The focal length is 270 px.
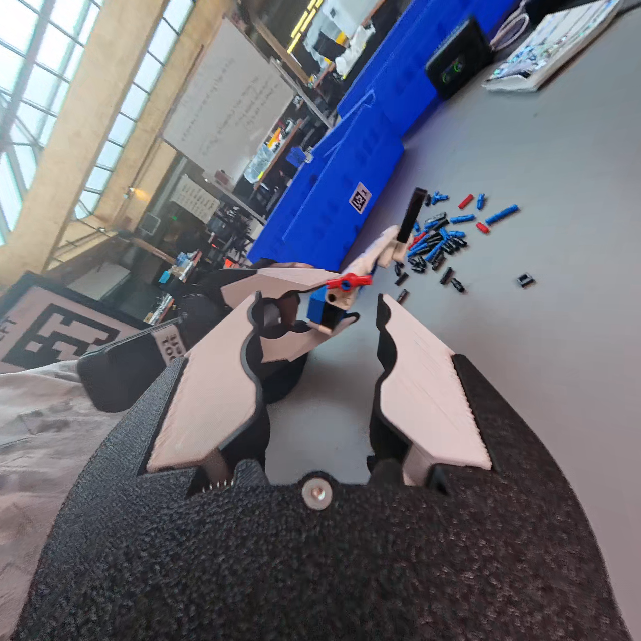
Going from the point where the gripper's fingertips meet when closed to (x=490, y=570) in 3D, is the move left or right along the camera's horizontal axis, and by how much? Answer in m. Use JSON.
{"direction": "right", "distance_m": 0.027}

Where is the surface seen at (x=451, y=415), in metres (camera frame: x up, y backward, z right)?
(-0.025, -0.071, 0.035)

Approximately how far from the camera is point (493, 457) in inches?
2.44

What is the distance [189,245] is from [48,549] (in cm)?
530.3

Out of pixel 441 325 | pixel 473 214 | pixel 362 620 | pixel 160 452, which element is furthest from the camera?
pixel 473 214

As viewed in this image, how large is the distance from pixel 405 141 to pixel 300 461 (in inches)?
20.93

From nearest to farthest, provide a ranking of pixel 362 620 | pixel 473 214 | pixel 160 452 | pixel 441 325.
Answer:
pixel 362 620, pixel 160 452, pixel 441 325, pixel 473 214

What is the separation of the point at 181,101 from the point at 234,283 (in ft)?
8.141

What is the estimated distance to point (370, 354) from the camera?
270 millimetres

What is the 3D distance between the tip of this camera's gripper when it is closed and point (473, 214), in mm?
193

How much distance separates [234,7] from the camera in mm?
4912

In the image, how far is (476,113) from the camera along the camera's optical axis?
0.344 m

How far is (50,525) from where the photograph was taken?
0.195 m

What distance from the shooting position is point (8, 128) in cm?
387.5

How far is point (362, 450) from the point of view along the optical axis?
0.721ft

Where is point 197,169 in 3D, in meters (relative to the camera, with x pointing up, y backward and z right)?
(1.199, -2.130, -0.975)

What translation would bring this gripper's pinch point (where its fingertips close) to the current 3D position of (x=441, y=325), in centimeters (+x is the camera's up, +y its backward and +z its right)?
(-1.8, -6.9, 9.9)

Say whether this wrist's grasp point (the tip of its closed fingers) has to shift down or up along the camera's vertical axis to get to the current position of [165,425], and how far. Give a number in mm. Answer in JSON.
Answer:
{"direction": "down", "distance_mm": 41}

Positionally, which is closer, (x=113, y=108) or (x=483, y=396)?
(x=483, y=396)

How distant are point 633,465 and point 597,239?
128 millimetres

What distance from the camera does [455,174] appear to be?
1.021 ft

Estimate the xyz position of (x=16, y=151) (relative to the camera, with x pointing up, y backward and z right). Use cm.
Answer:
(268.8, -427.5, -482.7)

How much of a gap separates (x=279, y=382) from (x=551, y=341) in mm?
287

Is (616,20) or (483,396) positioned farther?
(616,20)

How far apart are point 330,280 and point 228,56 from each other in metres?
2.559

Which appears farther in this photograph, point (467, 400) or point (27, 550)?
point (27, 550)

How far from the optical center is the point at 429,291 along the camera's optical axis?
25.1cm
